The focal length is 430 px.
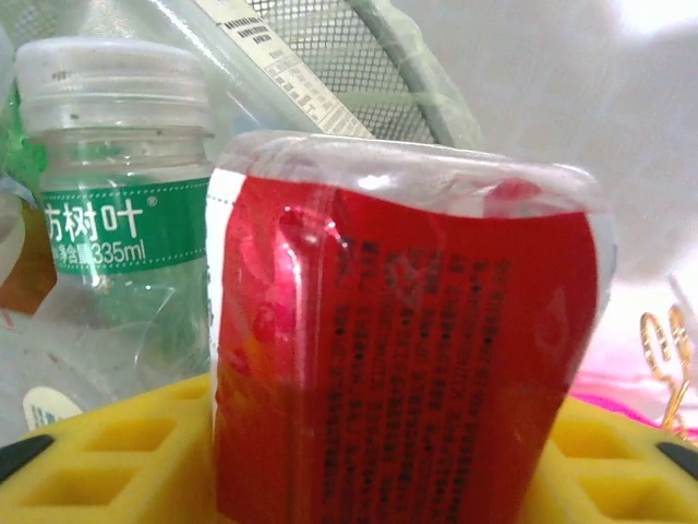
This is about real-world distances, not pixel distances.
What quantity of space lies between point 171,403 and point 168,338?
0.023 metres

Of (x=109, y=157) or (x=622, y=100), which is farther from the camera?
(x=622, y=100)

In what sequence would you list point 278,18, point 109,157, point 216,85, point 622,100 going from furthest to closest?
point 622,100, point 278,18, point 216,85, point 109,157

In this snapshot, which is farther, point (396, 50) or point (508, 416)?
point (396, 50)

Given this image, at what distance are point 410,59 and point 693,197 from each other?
27.9 cm

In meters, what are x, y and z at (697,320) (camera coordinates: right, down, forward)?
(0.332, 0.057, 0.401)

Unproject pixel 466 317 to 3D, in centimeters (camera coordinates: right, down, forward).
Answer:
(1.5, 0.7, 5.4)

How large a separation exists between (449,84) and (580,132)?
0.189m

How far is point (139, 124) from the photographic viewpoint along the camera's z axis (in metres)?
0.090

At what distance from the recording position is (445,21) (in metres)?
0.326

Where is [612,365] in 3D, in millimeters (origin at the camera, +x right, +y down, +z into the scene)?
(305, 121, 487)

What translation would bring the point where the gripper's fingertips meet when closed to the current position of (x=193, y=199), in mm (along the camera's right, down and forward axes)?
(-36, -44, 3)

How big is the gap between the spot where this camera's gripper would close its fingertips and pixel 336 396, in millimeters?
40

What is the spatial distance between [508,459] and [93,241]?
0.088 metres

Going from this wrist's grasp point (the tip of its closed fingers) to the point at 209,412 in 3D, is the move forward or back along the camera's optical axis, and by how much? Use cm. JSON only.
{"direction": "back", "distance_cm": 2.4}

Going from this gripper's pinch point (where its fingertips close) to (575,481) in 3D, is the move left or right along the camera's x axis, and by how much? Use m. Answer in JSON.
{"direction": "right", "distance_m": 0.029}

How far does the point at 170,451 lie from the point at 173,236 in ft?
0.162

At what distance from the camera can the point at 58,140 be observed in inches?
3.39

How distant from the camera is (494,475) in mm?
61

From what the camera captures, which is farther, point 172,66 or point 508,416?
point 172,66

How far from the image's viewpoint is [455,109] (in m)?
0.205

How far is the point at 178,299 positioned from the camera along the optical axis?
96 mm

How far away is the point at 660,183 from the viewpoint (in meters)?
0.334

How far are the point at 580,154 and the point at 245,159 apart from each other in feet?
1.183

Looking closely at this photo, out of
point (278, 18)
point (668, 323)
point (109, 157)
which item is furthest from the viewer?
point (668, 323)

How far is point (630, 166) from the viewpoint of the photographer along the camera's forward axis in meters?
0.335

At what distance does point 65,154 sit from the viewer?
0.087 meters
